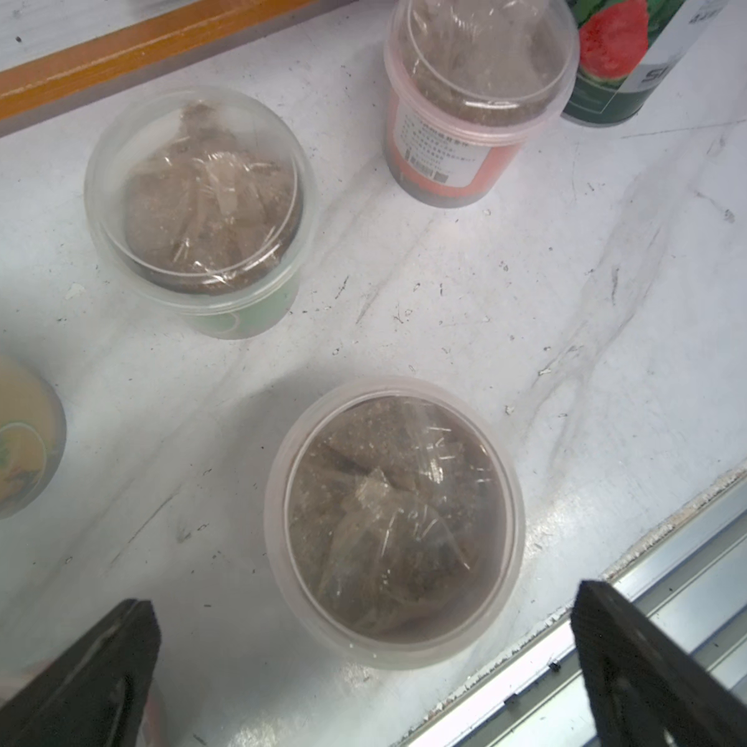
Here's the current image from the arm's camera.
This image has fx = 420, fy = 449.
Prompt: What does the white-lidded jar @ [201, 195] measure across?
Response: 79 millimeters

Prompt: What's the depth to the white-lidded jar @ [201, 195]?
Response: Around 137 millimeters.

